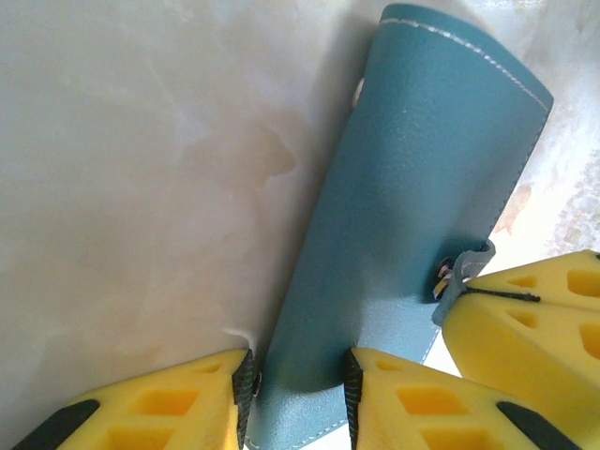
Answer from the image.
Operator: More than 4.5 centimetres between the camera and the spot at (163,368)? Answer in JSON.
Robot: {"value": true}
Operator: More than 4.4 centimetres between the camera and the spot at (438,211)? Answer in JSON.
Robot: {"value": true}
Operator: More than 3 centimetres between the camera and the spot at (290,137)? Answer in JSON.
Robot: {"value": true}
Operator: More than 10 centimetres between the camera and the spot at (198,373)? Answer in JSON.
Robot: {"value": false}
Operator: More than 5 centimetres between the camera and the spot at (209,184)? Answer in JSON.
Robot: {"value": true}
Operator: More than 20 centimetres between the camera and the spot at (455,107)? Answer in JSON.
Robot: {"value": false}
